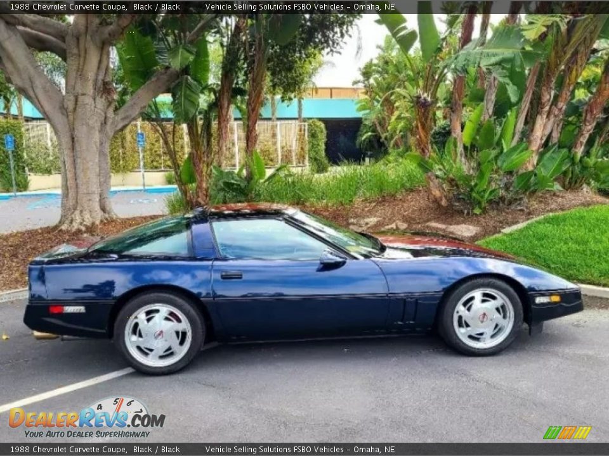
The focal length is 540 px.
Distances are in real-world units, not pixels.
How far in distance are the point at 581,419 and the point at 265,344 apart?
2463mm

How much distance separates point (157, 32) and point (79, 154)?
2.57 meters

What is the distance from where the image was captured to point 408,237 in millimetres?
5055

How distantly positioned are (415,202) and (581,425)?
690 centimetres

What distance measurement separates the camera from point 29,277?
4102mm

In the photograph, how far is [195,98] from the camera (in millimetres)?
8789

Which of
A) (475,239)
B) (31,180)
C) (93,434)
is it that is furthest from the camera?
(31,180)

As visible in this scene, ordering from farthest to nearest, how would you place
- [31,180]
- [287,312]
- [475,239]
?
1. [31,180]
2. [475,239]
3. [287,312]

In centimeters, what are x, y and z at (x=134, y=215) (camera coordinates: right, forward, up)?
(-399, 1281, 29)

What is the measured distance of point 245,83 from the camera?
10.6 meters

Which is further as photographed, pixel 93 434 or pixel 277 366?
pixel 277 366

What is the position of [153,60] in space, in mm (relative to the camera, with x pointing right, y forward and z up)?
(-2616, 9422, 2901)

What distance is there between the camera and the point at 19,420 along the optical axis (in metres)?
3.48

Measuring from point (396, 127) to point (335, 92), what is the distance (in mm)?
15075

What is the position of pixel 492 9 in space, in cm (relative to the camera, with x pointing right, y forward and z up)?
(312, 903, 362)

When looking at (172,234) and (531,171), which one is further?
(531,171)

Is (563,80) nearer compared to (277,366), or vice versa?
(277,366)

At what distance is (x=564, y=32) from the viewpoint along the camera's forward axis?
807cm

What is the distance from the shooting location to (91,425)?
134 inches

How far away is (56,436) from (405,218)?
6.71m

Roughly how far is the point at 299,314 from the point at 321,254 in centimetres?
49

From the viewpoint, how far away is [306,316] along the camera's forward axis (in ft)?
13.5

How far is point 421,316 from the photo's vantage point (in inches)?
165
